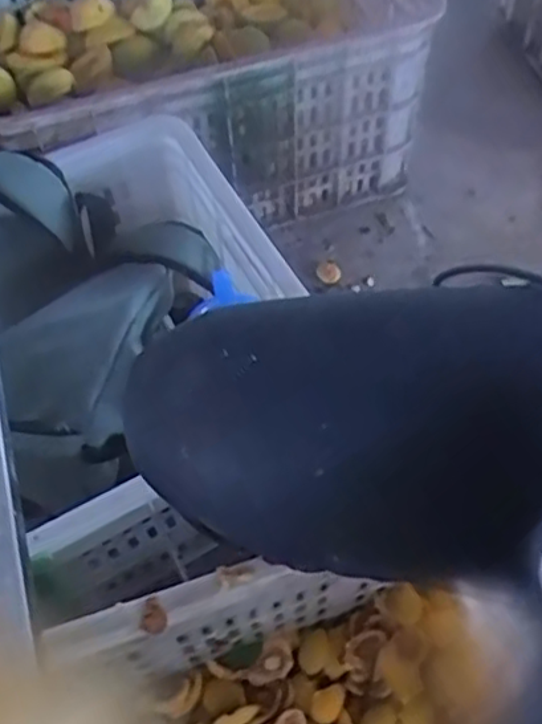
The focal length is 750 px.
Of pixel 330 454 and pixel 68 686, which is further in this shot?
pixel 68 686

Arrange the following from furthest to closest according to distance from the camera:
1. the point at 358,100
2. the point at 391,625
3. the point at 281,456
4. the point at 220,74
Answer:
1. the point at 358,100
2. the point at 220,74
3. the point at 391,625
4. the point at 281,456

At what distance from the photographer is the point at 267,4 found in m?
0.989

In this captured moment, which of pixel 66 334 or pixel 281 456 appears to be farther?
pixel 66 334

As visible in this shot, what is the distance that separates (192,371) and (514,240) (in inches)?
29.54

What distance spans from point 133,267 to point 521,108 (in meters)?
0.767

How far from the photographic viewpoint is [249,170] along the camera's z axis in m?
0.911

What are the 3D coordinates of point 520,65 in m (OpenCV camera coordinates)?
(0.399, -0.474, 1.174)

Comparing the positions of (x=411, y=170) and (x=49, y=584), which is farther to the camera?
(x=411, y=170)

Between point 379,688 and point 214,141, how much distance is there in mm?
583

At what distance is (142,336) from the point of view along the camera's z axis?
0.625 m

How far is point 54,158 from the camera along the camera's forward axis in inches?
28.06

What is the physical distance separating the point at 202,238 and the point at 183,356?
1.414 feet

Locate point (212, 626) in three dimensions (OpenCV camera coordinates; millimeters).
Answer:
(-41, 187, 545)

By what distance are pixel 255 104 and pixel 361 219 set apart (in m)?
0.262

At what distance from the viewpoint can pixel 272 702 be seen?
626 mm

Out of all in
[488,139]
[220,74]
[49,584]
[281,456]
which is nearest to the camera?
[281,456]

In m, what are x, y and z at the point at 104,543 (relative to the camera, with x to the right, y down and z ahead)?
(-0.127, 0.137, 0.582)

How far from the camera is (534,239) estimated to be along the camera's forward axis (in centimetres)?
98.7

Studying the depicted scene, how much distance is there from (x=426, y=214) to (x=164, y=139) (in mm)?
407

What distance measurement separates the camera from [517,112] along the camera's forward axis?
3.850 feet

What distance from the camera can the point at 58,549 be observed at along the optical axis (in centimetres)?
54.5

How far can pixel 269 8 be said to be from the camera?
0.980 m
